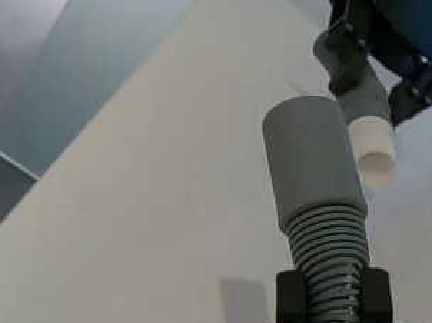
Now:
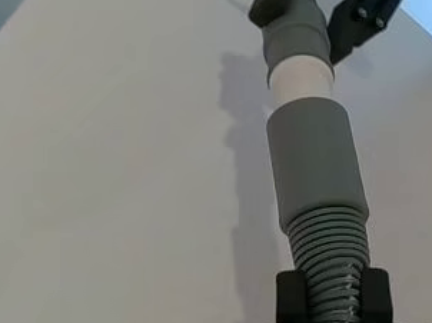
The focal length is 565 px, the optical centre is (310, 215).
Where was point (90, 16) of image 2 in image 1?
[183, 90]
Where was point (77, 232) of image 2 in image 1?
[164, 258]
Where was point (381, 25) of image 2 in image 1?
[428, 102]
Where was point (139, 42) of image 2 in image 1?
[219, 113]
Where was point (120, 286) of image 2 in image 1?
[195, 307]
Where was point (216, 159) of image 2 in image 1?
[276, 214]
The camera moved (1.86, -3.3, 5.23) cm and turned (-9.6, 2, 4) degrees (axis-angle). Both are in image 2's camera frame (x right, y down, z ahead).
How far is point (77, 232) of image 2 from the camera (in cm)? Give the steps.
Match in image 1: (164, 258)
Lens distortion: small
Corrected for the turn = (164, 258) rotated by (9.6, -2, -4) degrees = (143, 174)
Disparity in x = 143 - 77 = 66 px
Pixels from centre = 143 - 310 = -167 px
Depth = (focal length * move right - pixels from centre * move ahead) / disparity = (565 * 1.86 - (-167) * 5.23) / 66 = (1050.9 - (-873.41)) / 66 = 1924.31 / 66 = 29.2 cm
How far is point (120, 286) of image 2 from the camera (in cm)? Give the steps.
Match in image 1: (195, 307)
Lens distortion: small
Corrected for the turn = (195, 307) rotated by (9.6, -2, -4) degrees = (179, 220)
Disparity in y = 220 - 286 = -66 px
Pixels from centre = 220 - 215 = 5 px
Depth = (focal length * move down - pixels from centre * move ahead) / disparity = (565 * (-3.3) - 5 * 5.23) / (-66) = (-1864.5 - 26.15) / (-66) = -1890.65 / (-66) = 28.6 cm
